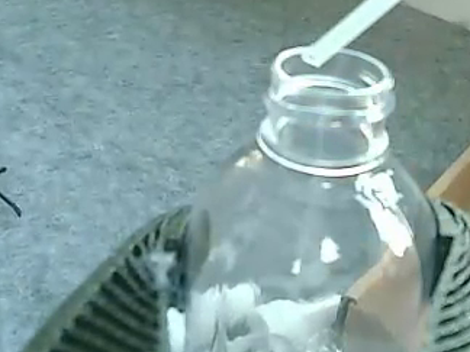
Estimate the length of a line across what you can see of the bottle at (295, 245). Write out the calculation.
Real span ≈ 3.8 cm
Edge pixels: (187, 242), (416, 249)
Span in the image = √((416 - 187)² + (249 - 242)²) = 229 px
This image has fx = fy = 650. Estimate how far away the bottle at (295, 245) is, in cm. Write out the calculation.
Depth = focal length · real span / span in the image = 650 · 3.8 / 229 = 10.8 cm
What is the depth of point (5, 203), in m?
0.308
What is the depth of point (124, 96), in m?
0.391
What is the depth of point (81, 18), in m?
0.465
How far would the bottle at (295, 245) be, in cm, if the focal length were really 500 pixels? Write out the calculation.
Depth = focal length · real span / span in the image = 500 · 3.8 / 229 = 8.3 cm
